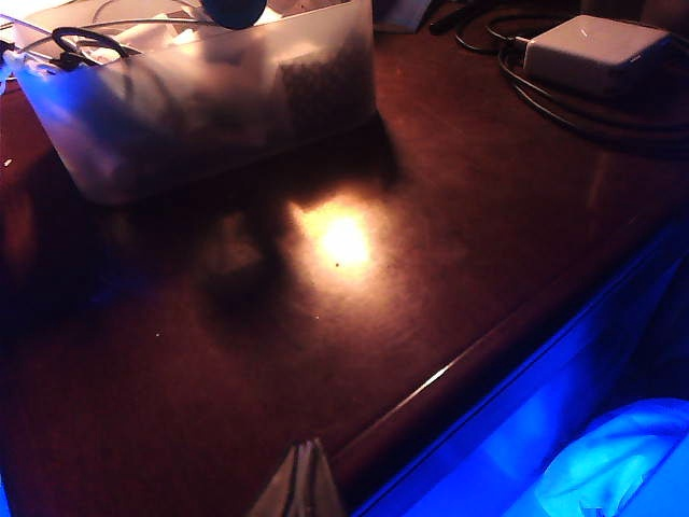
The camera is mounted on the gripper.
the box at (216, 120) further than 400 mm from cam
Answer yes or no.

no

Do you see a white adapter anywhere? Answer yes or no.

yes

